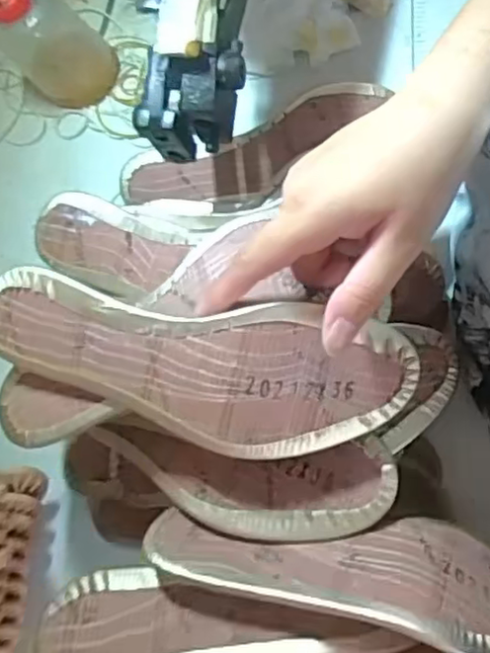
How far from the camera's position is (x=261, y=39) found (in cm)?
50.2

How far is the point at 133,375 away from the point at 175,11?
0.629 feet

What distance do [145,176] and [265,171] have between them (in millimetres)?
93

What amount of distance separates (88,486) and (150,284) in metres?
0.15

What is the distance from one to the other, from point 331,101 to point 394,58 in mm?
86

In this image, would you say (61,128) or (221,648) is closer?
(221,648)

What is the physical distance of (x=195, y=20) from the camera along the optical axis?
333 millimetres

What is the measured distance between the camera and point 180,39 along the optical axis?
331 millimetres

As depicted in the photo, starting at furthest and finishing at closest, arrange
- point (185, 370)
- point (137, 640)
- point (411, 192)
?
point (137, 640)
point (185, 370)
point (411, 192)

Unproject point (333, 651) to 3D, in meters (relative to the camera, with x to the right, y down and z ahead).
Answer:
(0.046, 0.148, 0.340)

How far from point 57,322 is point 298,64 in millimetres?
285

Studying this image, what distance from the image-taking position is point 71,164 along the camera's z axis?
0.53 metres

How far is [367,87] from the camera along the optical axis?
1.541 ft

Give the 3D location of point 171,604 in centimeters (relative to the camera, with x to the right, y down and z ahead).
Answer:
(-3.1, 13.4, 37.7)

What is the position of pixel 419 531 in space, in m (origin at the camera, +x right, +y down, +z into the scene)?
(0.093, 0.103, 0.351)

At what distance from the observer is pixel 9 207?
1.774 feet

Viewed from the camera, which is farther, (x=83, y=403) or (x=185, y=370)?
(x=83, y=403)

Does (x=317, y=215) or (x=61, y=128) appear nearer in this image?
(x=317, y=215)

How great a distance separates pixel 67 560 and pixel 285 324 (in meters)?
0.31

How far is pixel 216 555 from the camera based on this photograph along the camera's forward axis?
0.36 meters

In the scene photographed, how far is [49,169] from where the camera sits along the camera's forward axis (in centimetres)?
53.6

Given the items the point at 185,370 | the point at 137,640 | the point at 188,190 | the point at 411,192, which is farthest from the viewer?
the point at 188,190

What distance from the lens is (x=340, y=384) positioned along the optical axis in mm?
333
